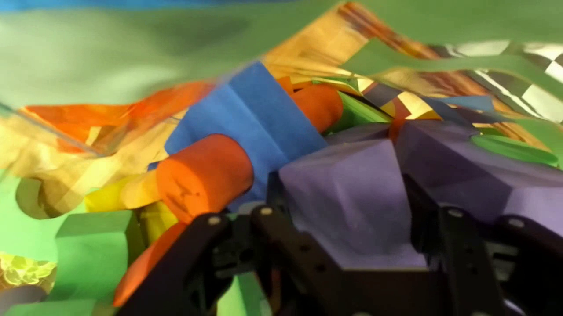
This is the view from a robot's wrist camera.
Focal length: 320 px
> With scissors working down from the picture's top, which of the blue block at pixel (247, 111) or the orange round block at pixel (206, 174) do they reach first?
The blue block
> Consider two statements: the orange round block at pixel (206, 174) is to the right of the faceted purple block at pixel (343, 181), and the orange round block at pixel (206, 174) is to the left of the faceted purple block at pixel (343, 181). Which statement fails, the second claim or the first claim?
The first claim
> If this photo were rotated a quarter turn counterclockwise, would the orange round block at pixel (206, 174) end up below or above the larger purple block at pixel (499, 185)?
Below
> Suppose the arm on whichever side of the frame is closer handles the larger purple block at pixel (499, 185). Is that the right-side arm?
Yes
